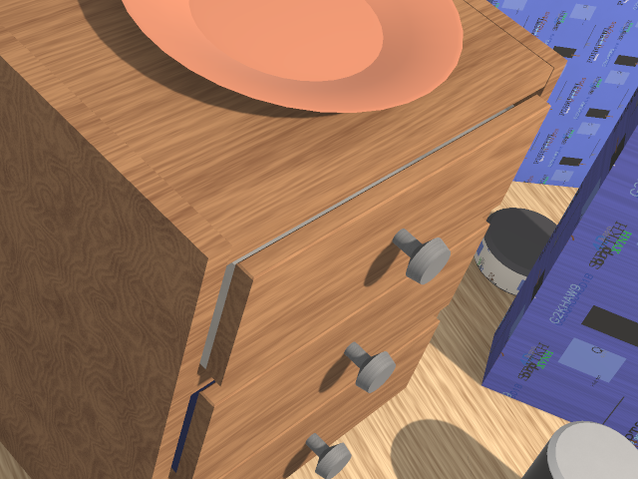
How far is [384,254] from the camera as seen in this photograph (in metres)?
0.607

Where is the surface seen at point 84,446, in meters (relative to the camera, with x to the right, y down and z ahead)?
(-0.141, 0.124, 0.657)

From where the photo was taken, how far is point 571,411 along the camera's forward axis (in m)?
0.881

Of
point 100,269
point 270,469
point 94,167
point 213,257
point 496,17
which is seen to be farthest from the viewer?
point 270,469

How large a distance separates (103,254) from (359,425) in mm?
353

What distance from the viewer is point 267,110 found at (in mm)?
555

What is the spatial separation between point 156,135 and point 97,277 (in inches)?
3.34

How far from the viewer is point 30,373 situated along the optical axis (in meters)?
0.669

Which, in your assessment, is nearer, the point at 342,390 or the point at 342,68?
the point at 342,68

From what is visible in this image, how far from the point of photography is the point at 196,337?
1.722ft

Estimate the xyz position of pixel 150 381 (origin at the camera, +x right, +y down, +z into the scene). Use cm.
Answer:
(-8.7, 7.3, 56.3)

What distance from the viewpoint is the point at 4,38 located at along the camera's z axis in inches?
21.35

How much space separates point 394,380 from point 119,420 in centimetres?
26.3

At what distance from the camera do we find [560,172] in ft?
3.537

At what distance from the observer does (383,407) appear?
33.66 inches

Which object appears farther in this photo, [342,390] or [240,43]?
[342,390]

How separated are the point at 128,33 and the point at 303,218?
141 mm
